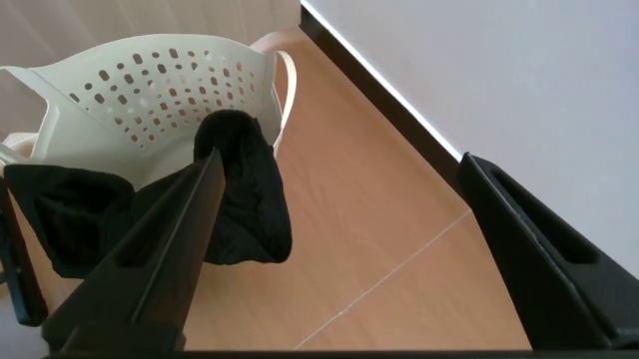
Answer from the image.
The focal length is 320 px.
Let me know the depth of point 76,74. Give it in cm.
about 56.5 cm
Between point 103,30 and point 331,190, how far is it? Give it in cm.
about 63.7 cm
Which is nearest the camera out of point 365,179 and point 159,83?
point 159,83
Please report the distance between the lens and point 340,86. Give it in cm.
about 97.1 cm
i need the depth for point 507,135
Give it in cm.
about 66.9 cm
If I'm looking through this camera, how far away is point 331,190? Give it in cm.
about 82.0 cm
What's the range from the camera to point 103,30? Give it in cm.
about 71.5 cm
